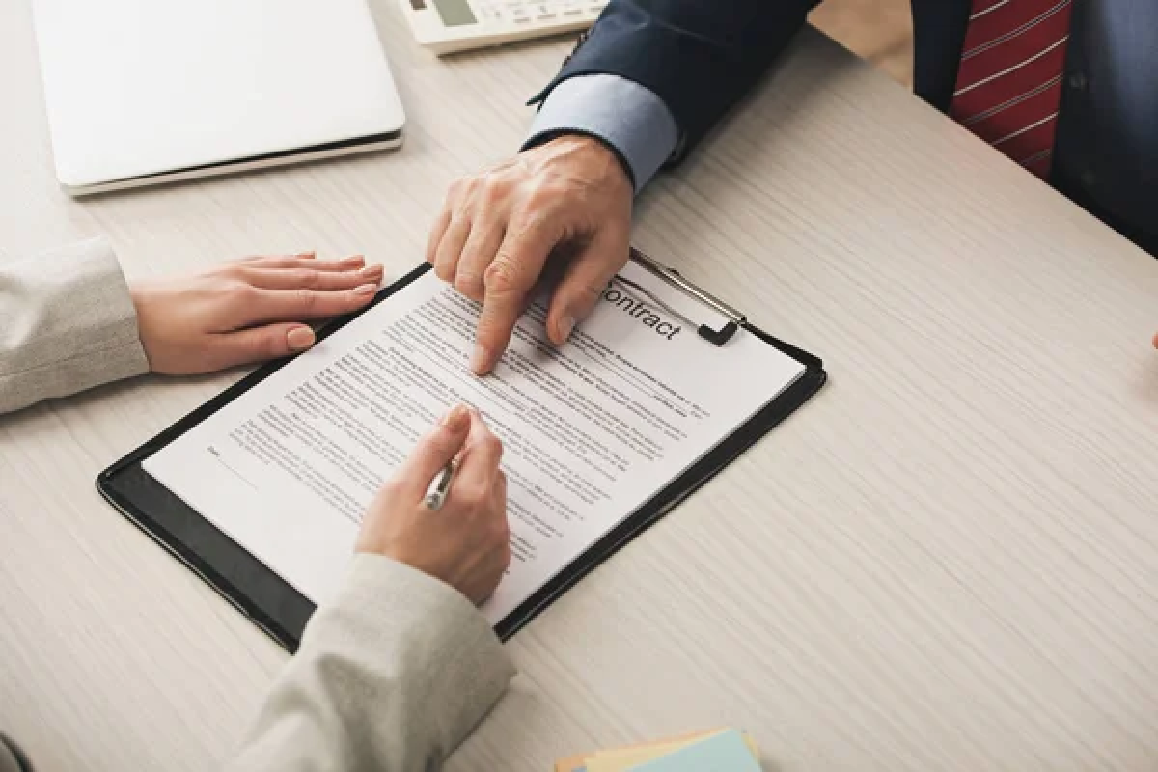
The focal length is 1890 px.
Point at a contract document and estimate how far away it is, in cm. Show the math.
Position in the image: (531, 402)
Opposite edges: (155, 477), (803, 367)
Size in the image = √((803 - 155)² + (477 - 367)²) = 657 px
True size ≈ 35.8 cm
Distance from the camera = focal length · true size / size in the image = 1890 · 35.8 / 657 = 103.0 cm
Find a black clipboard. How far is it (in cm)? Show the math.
Position in the image: (294, 606)
Opposite edges: (137, 525), (815, 392)
Size in the image = √((815 - 137)² + (525 - 392)²) = 691 px
True size ≈ 35.7 cm
Distance from the camera = focal length · true size / size in the image = 1890 · 35.7 / 691 = 97.6 cm
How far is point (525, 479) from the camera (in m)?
1.004
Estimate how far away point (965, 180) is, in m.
1.166
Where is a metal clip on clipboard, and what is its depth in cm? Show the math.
Position in the image: (689, 292)
Opposite edges: (632, 257), (734, 330)
Size in the image = √((734 - 632)² + (330 - 257)²) = 125 px
True size ≈ 7.2 cm
Distance from the camera = focal length · true size / size in the image = 1890 · 7.2 / 125 = 108.9 cm
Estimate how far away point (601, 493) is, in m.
1.002
